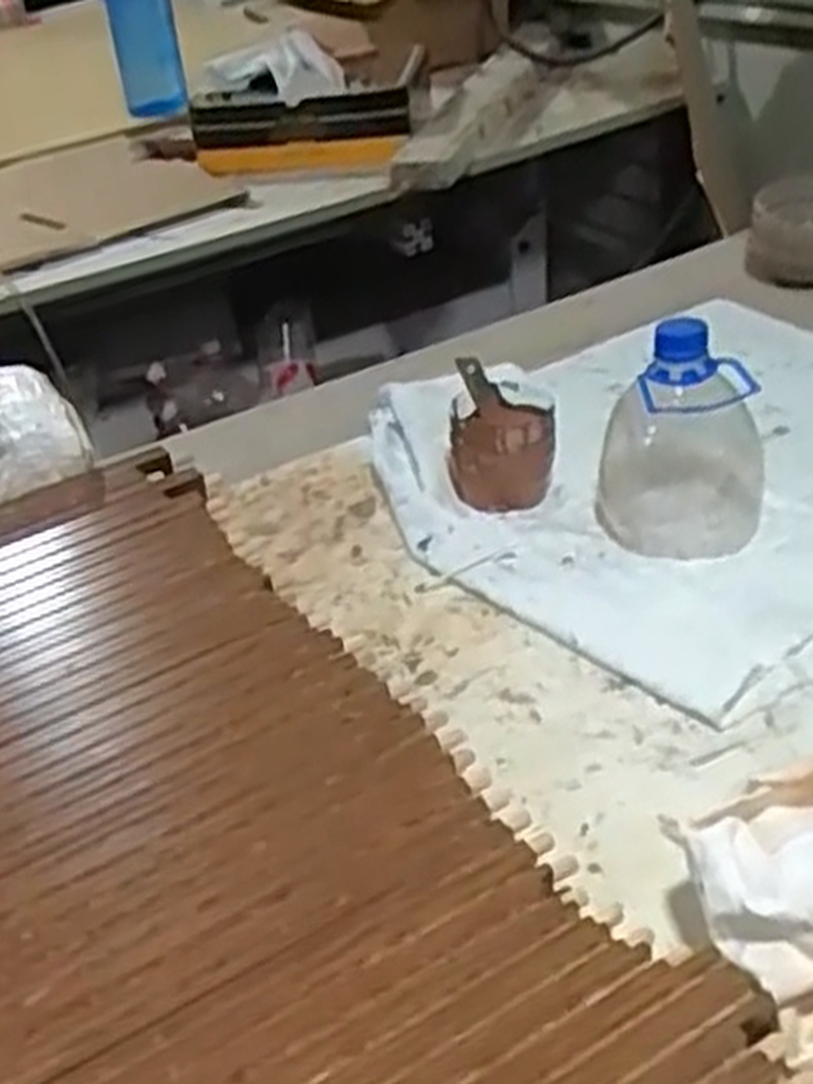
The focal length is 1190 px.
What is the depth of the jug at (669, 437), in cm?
72.7
